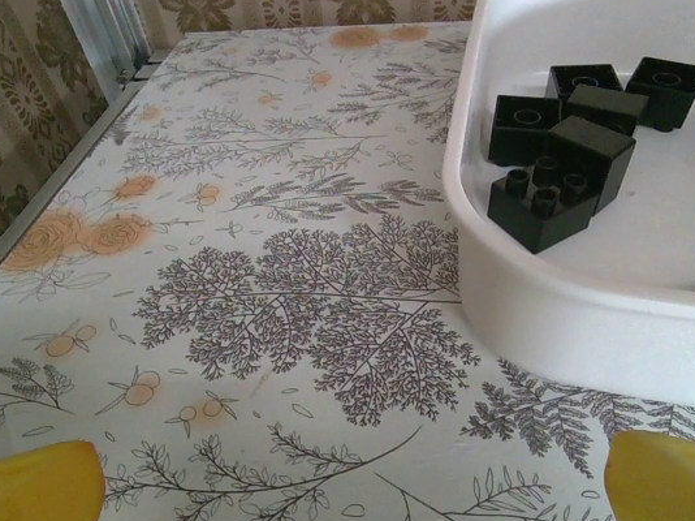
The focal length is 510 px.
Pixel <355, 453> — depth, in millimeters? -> around 166 mm
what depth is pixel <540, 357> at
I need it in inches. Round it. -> around 6 in
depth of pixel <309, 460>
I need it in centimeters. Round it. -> around 17 cm
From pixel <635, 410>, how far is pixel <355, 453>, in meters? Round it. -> around 0.09 m
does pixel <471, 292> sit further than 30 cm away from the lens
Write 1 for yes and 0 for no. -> 0
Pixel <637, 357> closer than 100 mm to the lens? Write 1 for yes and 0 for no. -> 0
